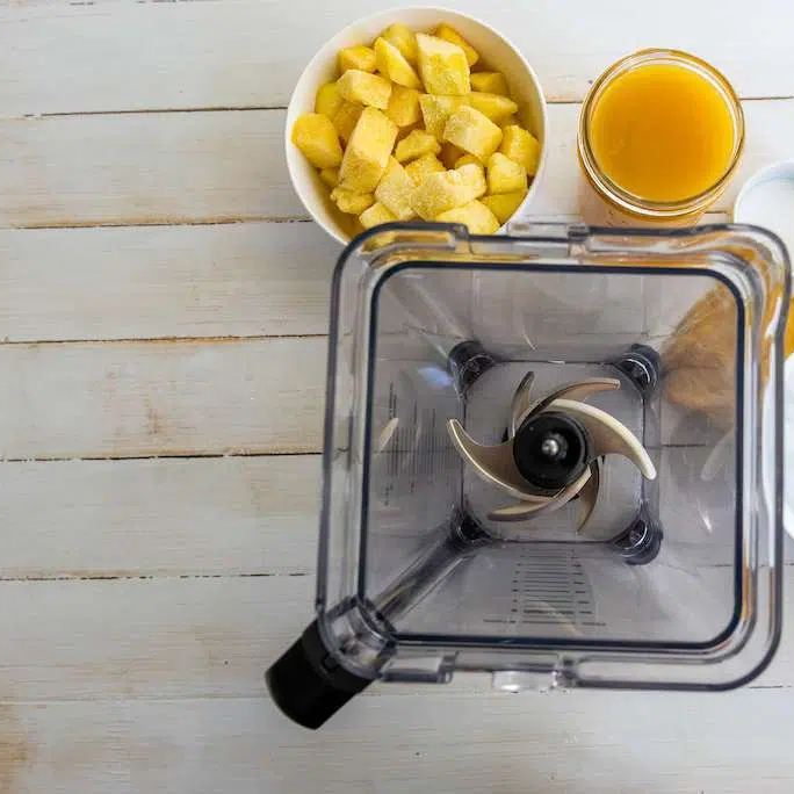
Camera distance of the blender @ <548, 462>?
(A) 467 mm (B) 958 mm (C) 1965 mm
A
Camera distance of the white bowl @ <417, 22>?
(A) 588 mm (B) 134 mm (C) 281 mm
A
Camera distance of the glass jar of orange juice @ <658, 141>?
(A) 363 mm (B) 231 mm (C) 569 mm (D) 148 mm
C
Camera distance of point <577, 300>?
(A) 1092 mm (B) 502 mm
B
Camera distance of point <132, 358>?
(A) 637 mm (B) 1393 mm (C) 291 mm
A
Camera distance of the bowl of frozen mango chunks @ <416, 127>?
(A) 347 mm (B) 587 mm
B
